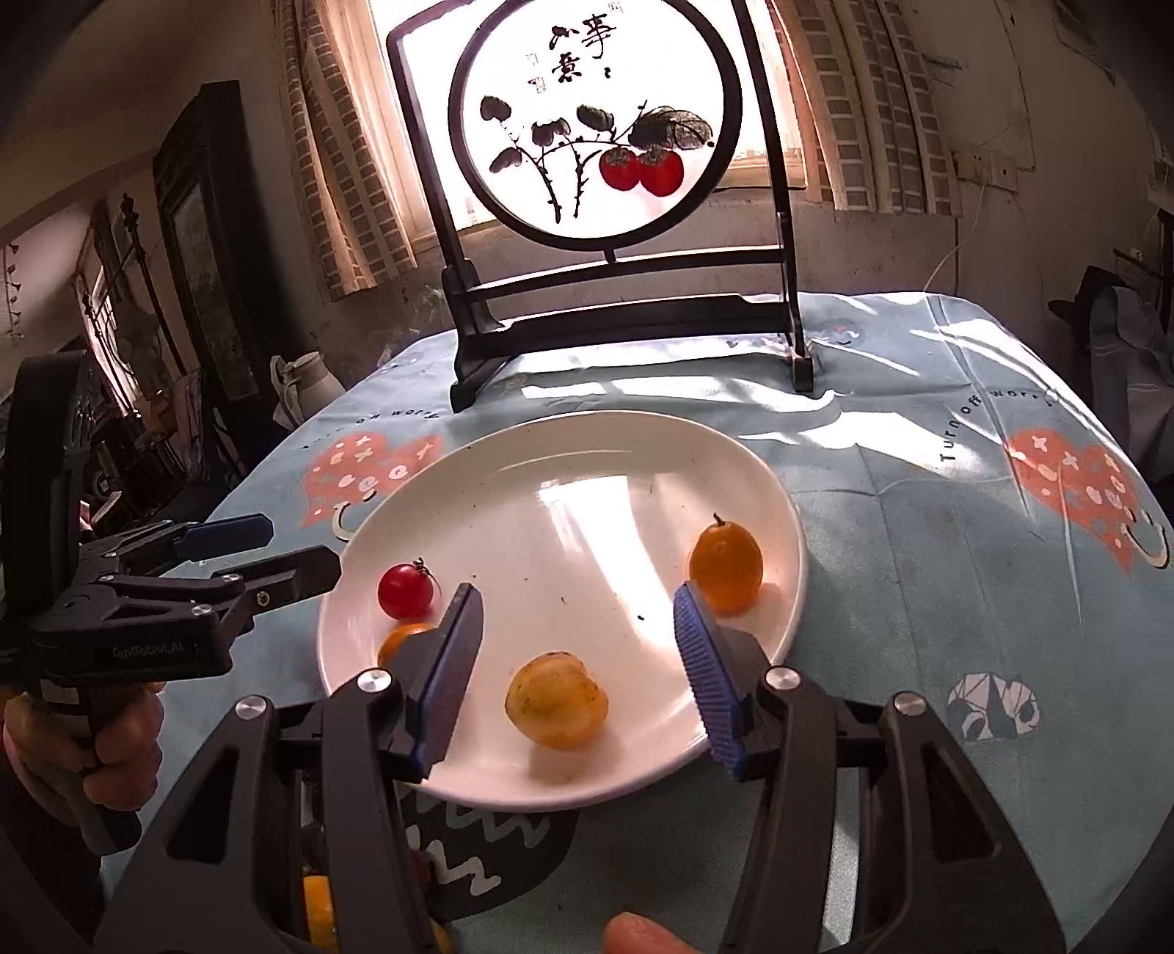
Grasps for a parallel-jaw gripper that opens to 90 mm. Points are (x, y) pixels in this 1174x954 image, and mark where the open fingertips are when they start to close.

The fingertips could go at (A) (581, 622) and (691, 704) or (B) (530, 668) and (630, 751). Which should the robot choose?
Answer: B

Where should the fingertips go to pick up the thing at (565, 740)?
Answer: [[506, 753], [621, 677]]

